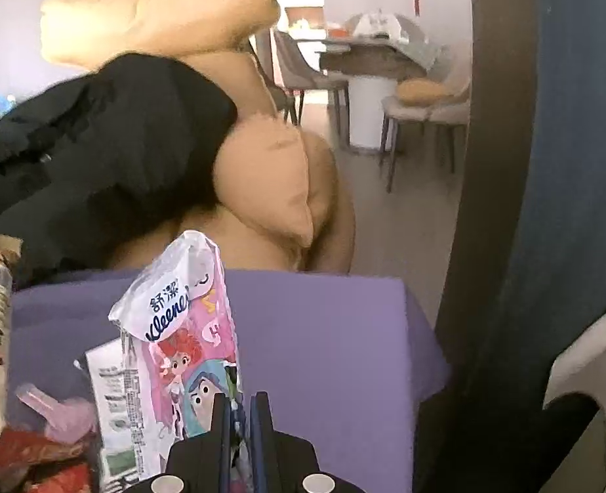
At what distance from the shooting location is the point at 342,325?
1.145 ft

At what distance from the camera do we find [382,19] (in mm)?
2518

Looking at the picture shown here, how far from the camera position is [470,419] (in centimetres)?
41.5

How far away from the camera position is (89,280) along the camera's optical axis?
1.436 ft

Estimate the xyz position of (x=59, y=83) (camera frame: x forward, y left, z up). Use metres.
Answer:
(0.693, 0.488, 0.365)

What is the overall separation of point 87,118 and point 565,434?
2.951 feet

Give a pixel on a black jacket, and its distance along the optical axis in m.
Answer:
(99, 160), 0.577 m

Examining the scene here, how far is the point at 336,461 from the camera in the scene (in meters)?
0.229

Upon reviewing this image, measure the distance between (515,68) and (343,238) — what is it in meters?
0.337

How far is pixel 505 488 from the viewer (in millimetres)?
438

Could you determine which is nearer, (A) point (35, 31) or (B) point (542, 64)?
(B) point (542, 64)

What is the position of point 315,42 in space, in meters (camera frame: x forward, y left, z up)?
(2.659, -0.136, 1.462)

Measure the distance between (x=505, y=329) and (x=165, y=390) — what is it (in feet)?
1.102

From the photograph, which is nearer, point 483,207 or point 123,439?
point 123,439

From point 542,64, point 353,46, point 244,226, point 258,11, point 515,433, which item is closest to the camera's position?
point 542,64

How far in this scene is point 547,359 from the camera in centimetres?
35.1

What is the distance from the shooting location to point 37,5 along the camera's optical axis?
174.4 cm

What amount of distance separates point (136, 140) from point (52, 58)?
0.615m
